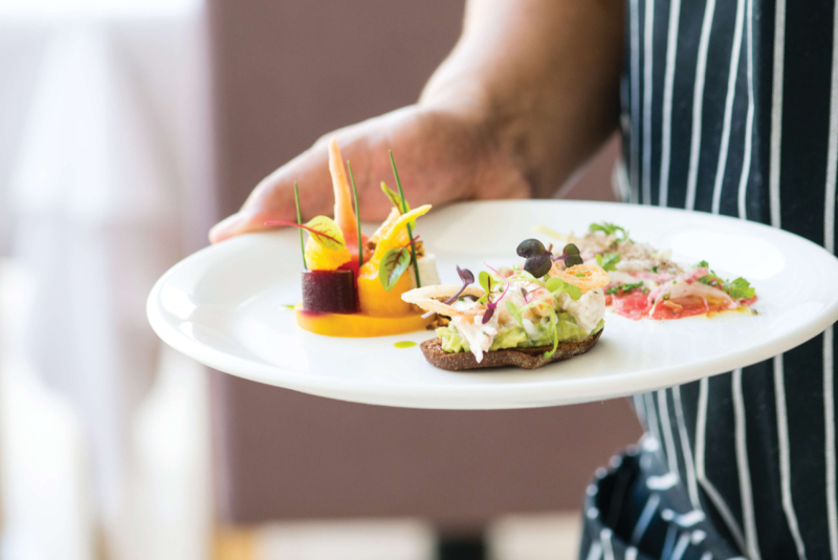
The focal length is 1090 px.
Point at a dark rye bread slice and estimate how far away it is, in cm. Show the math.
Location: (507, 354)
Edges: (425, 359), (593, 346)
Span in pixels = √((593 − 425)² + (359 − 346)²) = 169 px
Actual span ≈ 7.0 cm
Distance = focal length × actual span ÷ span in pixels = 1090 × 7.0 ÷ 169 = 45.1 cm
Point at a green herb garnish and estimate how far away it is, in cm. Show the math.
Location: (409, 225)
Edges: (391, 150), (420, 286)
Span in pixels = √((420 − 391)² + (286 − 150)²) = 139 px
Actual span ≈ 6.7 cm
Distance = focal length × actual span ÷ span in pixels = 1090 × 6.7 ÷ 139 = 52.5 cm
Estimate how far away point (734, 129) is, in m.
0.57
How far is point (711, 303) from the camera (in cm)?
49.8
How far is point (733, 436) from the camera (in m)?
0.57
